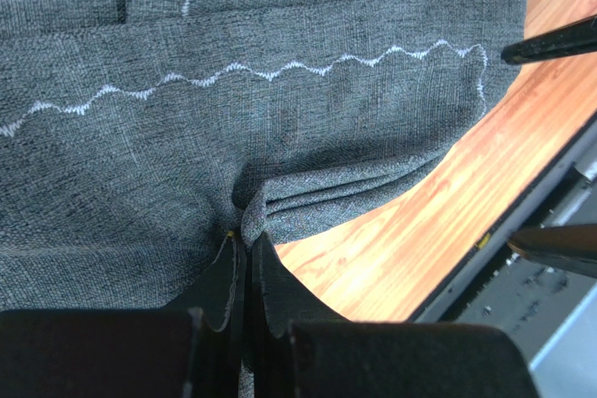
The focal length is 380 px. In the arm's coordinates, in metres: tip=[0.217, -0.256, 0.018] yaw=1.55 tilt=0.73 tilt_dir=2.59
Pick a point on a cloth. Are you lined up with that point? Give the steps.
Cloth: pixel (88, 145)
Going straight down, the gripper lands at: (246, 238)
Offset right in the image ≈ -0.056 m
Offset up in the image ≈ 0.041 m
Image right, in the arm's axes = (cos(yaw), sin(yaw)) = (cos(1.55), sin(1.55)) = (0.021, 1.000)
Image up, in the arm's axes = (-sin(yaw), cos(yaw)) = (-1.000, 0.021)
Move = offset right × image right + offset up × image up = -0.056 × (0.021, 1.000) + 0.041 × (-1.000, 0.021) = (-0.042, -0.055) m
Target = tip + move = (0.217, -0.256) + (-0.042, -0.055) = (0.175, -0.311) m
Distance to move = √((-0.042)² + (-0.055)²) = 0.069 m
Lined up (within 0.02 m)? 0.069 ≥ 0.02, so no
